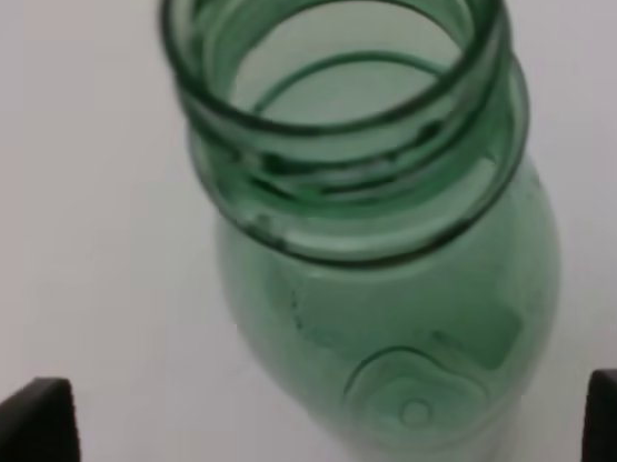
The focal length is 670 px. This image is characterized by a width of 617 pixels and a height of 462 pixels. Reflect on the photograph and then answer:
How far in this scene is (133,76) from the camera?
0.40m

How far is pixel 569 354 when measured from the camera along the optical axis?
0.29m

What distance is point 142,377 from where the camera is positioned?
309mm

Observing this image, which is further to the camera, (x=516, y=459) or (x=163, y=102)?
(x=163, y=102)

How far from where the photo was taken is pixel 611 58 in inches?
14.34

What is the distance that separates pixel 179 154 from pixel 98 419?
0.14 m

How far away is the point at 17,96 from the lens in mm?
404

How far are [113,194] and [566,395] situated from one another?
243mm

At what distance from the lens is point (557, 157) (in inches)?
13.34

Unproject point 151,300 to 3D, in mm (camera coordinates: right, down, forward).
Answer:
(-77, 34, 328)

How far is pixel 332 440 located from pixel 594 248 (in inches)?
5.87

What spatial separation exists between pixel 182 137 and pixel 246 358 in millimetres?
136

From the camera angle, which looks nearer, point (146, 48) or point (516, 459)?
point (516, 459)

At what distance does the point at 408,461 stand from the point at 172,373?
0.369 feet

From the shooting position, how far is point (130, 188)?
361 mm

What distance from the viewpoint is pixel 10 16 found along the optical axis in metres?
0.44

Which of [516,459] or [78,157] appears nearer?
[516,459]

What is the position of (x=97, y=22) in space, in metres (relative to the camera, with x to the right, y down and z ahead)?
(-0.132, -0.130, 0.424)

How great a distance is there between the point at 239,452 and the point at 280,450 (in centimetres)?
1.8

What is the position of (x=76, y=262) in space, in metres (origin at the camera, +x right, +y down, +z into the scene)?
(-0.119, 0.016, 0.344)

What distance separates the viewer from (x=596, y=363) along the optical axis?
287 millimetres
